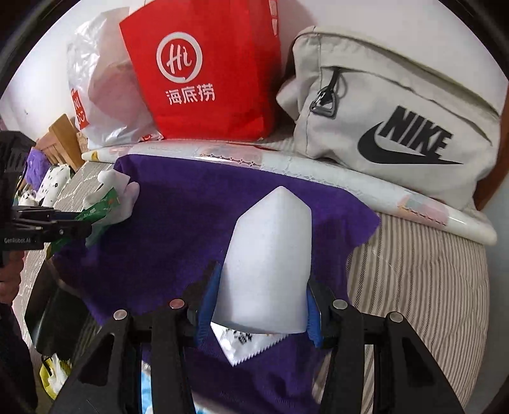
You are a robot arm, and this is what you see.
**Question:** Determine the physical width of the sponge. Round it.
**Answer:** Around 5 cm.

**Question:** Which object, the sponge or the small sachet, has more distance to the camera?
**Answer:** The small sachet.

